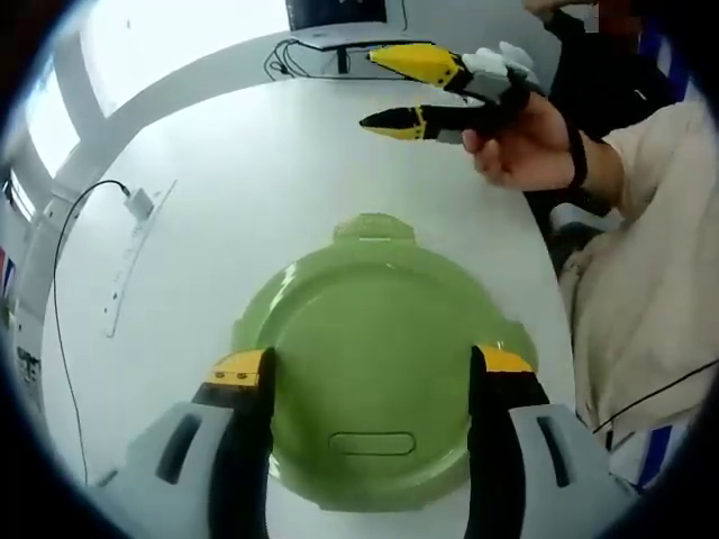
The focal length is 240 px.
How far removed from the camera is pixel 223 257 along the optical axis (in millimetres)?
228

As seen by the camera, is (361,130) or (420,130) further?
(361,130)

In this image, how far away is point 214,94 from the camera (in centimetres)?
84.1

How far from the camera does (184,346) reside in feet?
0.576

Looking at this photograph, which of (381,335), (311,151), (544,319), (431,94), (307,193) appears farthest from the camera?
(431,94)

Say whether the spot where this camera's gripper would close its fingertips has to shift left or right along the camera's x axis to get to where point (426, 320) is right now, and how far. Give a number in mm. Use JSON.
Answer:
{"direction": "right", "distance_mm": 33}

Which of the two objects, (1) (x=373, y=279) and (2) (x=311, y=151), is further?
(2) (x=311, y=151)

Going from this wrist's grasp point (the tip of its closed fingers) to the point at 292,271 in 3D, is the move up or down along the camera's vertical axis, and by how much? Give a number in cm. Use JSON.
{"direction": "up", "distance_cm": 4.3}

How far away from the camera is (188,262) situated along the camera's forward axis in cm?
22.4

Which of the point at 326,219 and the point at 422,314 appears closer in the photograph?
the point at 422,314

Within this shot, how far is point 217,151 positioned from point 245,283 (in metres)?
0.297

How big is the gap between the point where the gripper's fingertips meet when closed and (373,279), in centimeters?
3.9

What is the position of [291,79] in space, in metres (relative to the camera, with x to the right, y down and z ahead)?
(-0.225, -0.526, 0.532)

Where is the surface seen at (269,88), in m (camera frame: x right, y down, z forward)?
(-0.278, -0.476, 0.503)

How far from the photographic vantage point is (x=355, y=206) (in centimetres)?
26.1

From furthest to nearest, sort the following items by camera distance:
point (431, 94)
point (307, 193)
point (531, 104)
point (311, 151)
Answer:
point (431, 94)
point (311, 151)
point (307, 193)
point (531, 104)

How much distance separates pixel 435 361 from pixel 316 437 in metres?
0.074

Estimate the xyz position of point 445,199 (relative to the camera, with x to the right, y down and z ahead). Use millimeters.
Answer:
(93, -69, 267)

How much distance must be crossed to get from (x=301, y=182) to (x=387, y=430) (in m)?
0.276

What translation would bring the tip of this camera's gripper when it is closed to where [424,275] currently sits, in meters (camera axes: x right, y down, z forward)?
(0.033, -0.040, 0.001)

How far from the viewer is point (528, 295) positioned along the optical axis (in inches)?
8.02

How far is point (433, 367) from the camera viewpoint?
0.110 m

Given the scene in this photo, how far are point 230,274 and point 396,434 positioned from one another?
21.1cm

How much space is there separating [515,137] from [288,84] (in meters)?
0.609

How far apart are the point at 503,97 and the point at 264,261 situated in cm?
26.4

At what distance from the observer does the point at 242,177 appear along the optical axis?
0.293 metres

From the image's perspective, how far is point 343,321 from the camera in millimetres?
116
